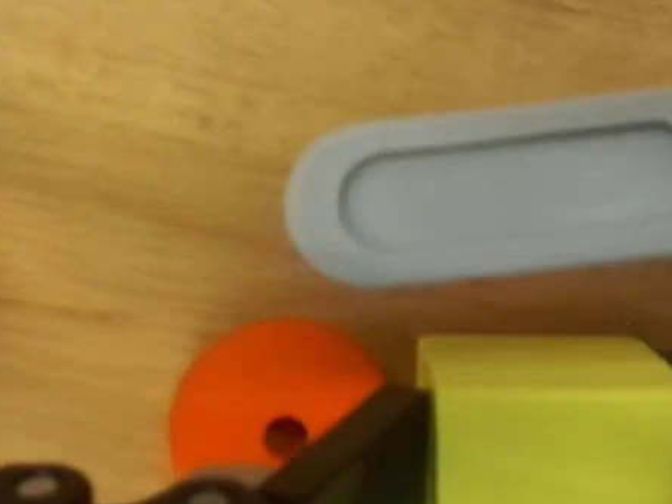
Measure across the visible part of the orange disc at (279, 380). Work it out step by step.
Actual span ≈ 3.3 cm
Edge pixels: (172, 459), (343, 334)
Span in pixels = √((343 - 172)² + (459 - 334)²) = 212 px
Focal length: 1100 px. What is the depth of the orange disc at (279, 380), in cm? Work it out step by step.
Depth = focal length × actual span / span in pixels = 1100 × 3.3 / 212 = 17.1 cm
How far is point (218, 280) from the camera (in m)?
0.18
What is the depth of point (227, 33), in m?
0.18
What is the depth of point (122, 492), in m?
0.18
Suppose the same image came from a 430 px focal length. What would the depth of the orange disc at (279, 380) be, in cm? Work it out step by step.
Depth = focal length × actual span / span in pixels = 430 × 3.3 / 212 = 6.7 cm
